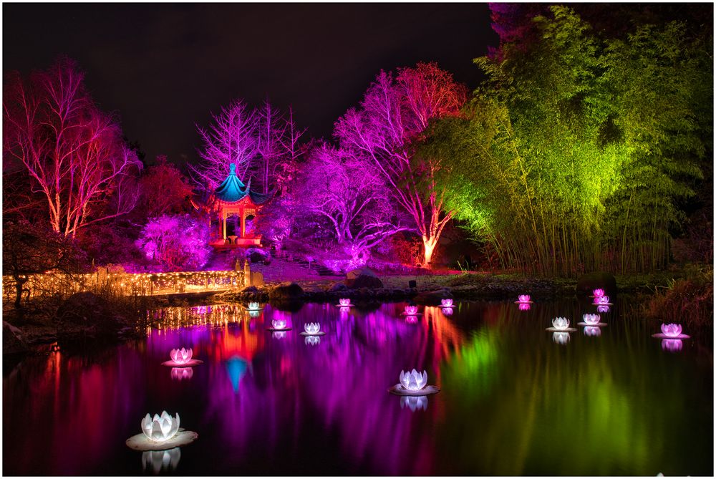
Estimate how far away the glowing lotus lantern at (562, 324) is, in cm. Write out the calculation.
Endpoints: (545, 329), (576, 330)
Real span ≈ 37.9 cm
Span in pixels = √((576 − 545)² + (330 − 329)²) = 31 px
Focal length ≈ 570 px
Depth = focal length × real span ÷ span in pixels = 570 × 37.9 ÷ 31 = 696.9 cm
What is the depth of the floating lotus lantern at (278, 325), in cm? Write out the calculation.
Endpoints: (268, 328), (291, 328)
Real span ≈ 30.2 cm
Span in pixels = 291 − 268 = 23 px
Depth = focal length × real span ÷ span in pixels = 570 × 30.2 ÷ 23 = 748.4 cm
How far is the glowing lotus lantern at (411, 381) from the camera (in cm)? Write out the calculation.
Endpoints: (389, 389), (439, 389)
Real span ≈ 36.8 cm
Span in pixels = 439 − 389 = 50 px
Depth = focal length × real span ÷ span in pixels = 570 × 36.8 ÷ 50 = 419.5 cm
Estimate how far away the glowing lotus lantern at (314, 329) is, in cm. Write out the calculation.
Endpoints: (301, 333), (325, 334)
Real span ≈ 29.6 cm
Span in pixels = √((325 − 301)² + (334 − 333)²) = 24 px
Depth = focal length × real span ÷ span in pixels = 570 × 29.6 ÷ 24 = 703.0 cm
